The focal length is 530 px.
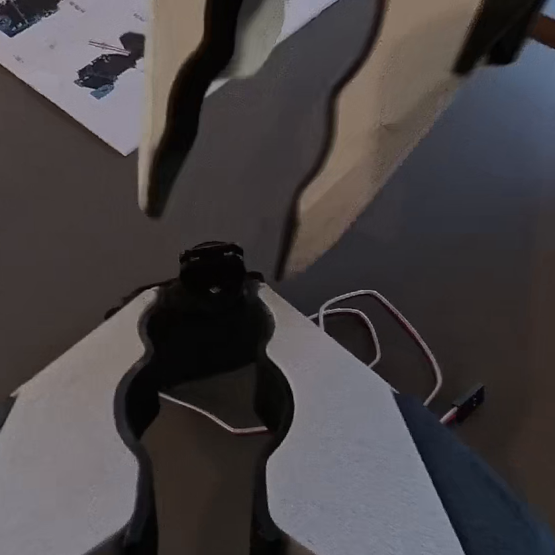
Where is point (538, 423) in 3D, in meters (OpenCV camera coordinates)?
(0.086, 0.052, 0.189)

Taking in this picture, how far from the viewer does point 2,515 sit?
0.215 feet

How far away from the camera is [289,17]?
31.8 centimetres

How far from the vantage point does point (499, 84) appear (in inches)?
11.26

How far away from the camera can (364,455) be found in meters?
0.082

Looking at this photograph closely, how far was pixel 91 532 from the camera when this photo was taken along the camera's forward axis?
65 millimetres

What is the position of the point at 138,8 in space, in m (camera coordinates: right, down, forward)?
(-0.085, -0.153, 0.324)

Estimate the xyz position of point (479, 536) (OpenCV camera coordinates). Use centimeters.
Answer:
(2.6, 3.5, 7.1)

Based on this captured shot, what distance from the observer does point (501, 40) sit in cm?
14.4

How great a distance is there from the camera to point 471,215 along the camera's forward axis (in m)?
0.240

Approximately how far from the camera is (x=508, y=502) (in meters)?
0.077

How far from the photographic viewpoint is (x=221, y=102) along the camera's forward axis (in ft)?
0.920
